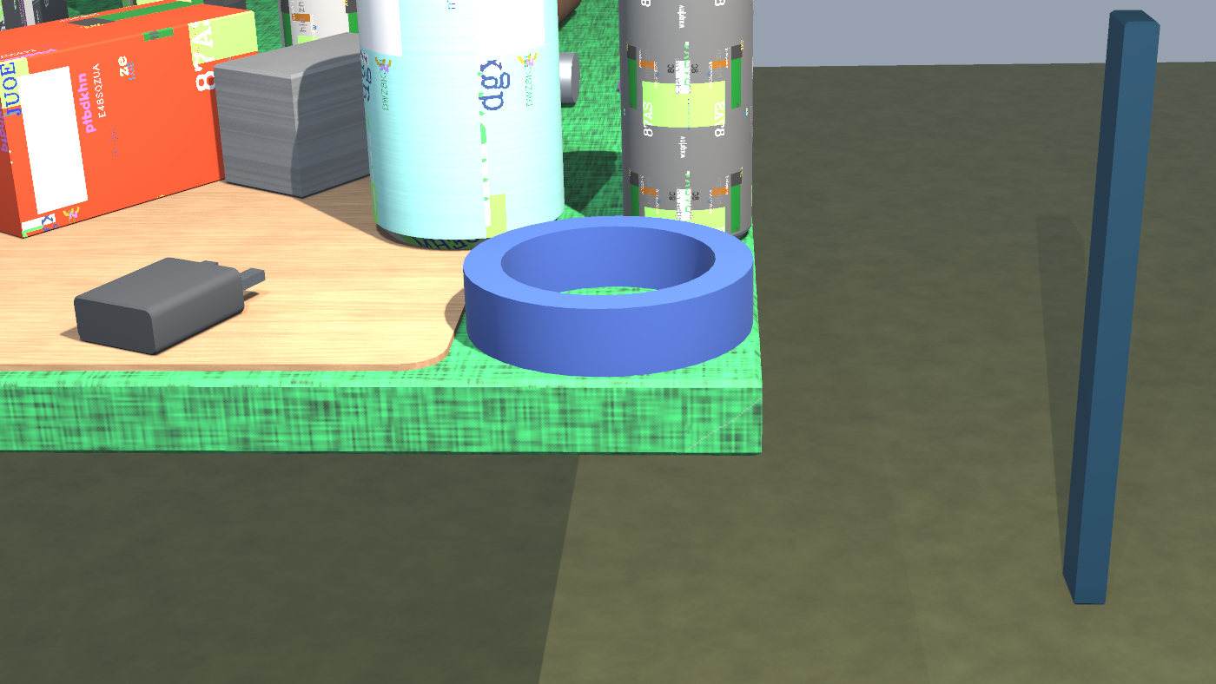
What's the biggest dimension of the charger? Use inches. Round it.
2 inches

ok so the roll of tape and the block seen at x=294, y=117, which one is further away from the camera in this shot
the block

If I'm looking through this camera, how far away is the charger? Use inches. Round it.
23 inches

